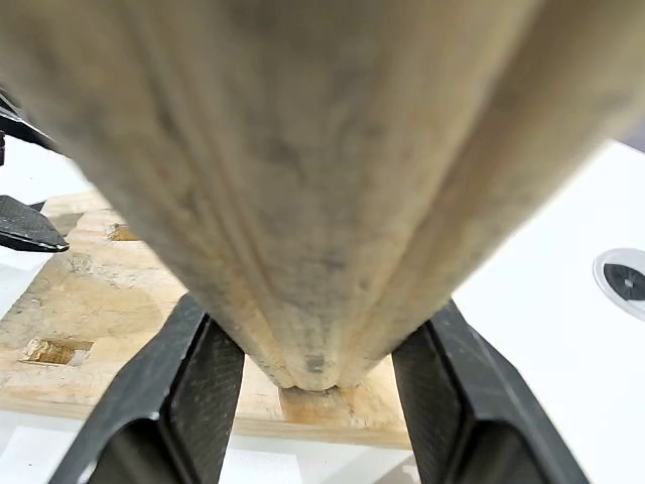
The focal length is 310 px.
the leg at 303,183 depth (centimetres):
3.6
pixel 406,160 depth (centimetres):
3.5
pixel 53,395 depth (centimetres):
11.9
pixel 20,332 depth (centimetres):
14.0
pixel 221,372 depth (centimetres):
6.9
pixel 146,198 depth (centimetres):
3.9
